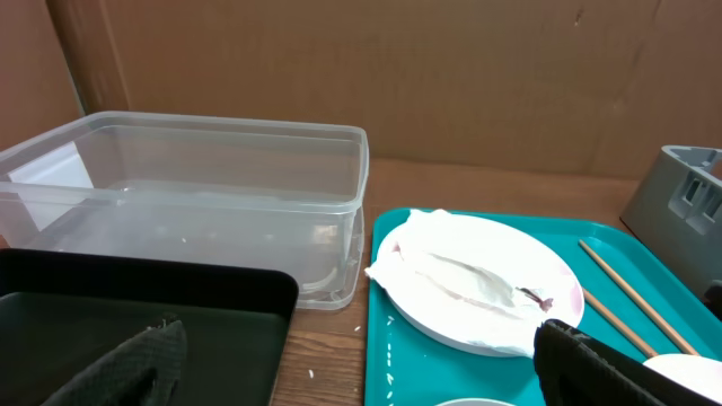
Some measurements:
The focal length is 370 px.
displacement to the teal tray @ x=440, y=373, fingertip origin, gripper axes
(Unit: centimetres) Answer in a sentence.
Expressed in the hand's own frame, the displacement to the teal tray is 5.9 centimetres to the right, 16.1 centimetres down and 11.8 centimetres forward.

What's the lateral misalignment of the white napkin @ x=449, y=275 relative to the jaws? (Unit: centimetres) Answer in a sentence.
Taken left-right from the claw, the white napkin is located 8.3 centimetres to the right.

What's the remaining forward stroke to the white napkin? (Unit: centimetres) Answer in a sentence.
The forward distance from the fingertips along the gripper's axis to the white napkin is 21.1 centimetres.

